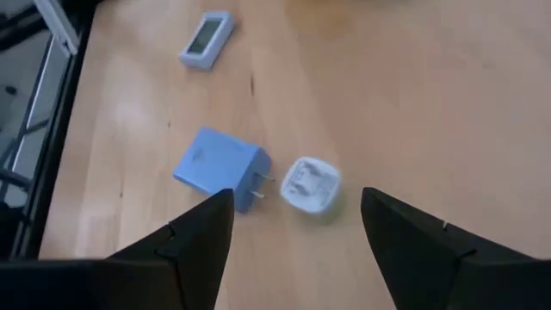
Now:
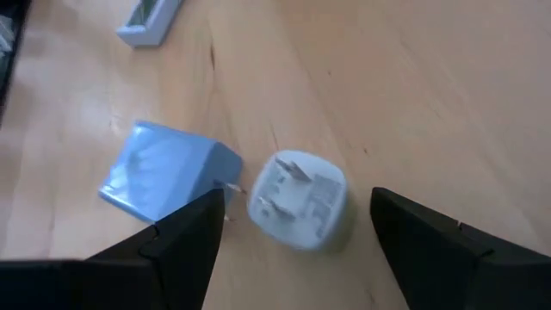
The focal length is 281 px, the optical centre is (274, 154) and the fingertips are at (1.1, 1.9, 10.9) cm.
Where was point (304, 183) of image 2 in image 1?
[316, 176]
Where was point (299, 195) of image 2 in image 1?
[312, 183]
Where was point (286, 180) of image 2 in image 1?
[305, 173]
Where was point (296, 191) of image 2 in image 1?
[311, 180]
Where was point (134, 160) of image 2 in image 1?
[198, 153]
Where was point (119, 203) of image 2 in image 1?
[187, 181]
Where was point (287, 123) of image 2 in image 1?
[305, 139]
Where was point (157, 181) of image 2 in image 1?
[215, 168]
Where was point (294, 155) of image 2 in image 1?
[312, 161]
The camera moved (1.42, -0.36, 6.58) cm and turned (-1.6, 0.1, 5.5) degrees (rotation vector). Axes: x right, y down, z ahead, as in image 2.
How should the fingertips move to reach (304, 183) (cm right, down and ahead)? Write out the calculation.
Match in image 1: (316, 176)
Lens distortion: small
Without the rotation = (316, 176) rotated by (1.6, -0.1, -5.5) degrees = (317, 164)
Disparity in y = 164 − 183 = -19 px
Pixels from centre = 164 − 154 = 10 px
Depth = (focal length × move down − pixels from centre × move ahead) ÷ disparity = (281 × (-0.36) − 10 × 6.58) ÷ (-19) = (-101.16 − 65.8) ÷ (-19) = -166.96 ÷ (-19) = 8.8 cm
Right of the camera = (x − centre x) × depth ÷ focal length = (304 − 274) × 8.8 ÷ 281 = 0.9 cm
Down from the camera = (y − centre y) × depth ÷ focal length = (183 − 154) × 8.8 ÷ 281 = 0.9 cm
Offset = (right, down, depth) − fingertips = (0.9, 0.9, 8.8) − (1.1, 1.9, 10.9) = (-0.2, -1.0, -2.1) cm
Between the fingers? maybe
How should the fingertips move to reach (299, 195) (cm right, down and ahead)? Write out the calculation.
Match in image 1: (312, 183)
Lens distortion: small
Without the rotation = (312, 183) rotated by (1.6, -0.1, -5.5) degrees = (314, 171)
Disparity in y = 171 − 195 = -24 px
Pixels from centre = 171 − 154 = 17 px
Depth = (focal length × move down − pixels from centre × move ahead) ÷ disparity = (281 × (-0.36) − 17 × 6.58) ÷ (-24) = (-101.16 − 111.86) ÷ (-24) = -213.02 ÷ (-24) = 8.9 cm
Right of the camera = (x − centre x) × depth ÷ focal length = (299 − 274) × 8.9 ÷ 281 = 0.8 cm
Down from the camera = (y − centre y) × depth ÷ focal length = (195 − 154) × 8.9 ÷ 281 = 1.3 cm
Offset = (right, down, depth) − fingertips = (0.8, 1.3, 8.9) − (1.1, 1.9, 10.9) = (-0.3, -0.6, -2.0) cm
Between the fingers? maybe
